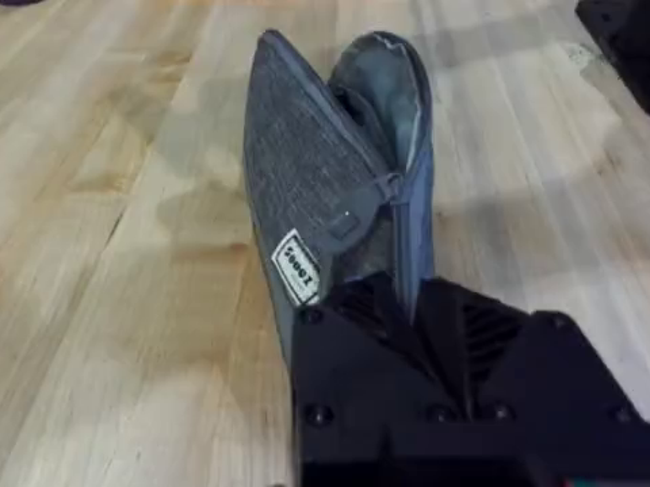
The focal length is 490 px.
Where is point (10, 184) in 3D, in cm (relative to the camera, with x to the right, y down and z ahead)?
(-22.6, -4.2, 33.7)

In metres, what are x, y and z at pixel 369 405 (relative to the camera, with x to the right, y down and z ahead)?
(0.010, 0.036, 0.112)

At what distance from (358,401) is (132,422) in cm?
15.7

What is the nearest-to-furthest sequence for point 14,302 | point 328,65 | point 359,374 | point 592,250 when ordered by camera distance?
point 359,374 < point 14,302 < point 592,250 < point 328,65

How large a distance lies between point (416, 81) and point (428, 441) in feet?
0.617

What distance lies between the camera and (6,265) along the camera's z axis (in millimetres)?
287

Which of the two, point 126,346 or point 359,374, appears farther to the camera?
point 126,346

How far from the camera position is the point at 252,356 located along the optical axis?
0.250 meters

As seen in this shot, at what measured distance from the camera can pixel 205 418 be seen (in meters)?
0.227

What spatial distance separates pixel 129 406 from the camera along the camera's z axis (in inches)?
9.05

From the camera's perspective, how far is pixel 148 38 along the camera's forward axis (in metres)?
0.493

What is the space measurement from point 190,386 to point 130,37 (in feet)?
1.332

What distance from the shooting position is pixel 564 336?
0.137 m

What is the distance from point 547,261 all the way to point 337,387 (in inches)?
8.78

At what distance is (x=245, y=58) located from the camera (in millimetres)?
465

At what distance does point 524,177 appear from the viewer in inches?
13.82

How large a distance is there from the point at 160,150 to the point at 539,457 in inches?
13.25

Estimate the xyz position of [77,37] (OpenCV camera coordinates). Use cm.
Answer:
(-25.8, -21.5, 49.6)

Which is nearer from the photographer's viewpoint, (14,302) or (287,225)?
(287,225)

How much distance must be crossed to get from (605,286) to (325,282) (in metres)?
0.172

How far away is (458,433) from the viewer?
0.099 metres

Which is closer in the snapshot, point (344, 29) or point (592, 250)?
point (592, 250)

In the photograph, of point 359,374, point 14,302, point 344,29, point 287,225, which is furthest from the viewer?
point 344,29
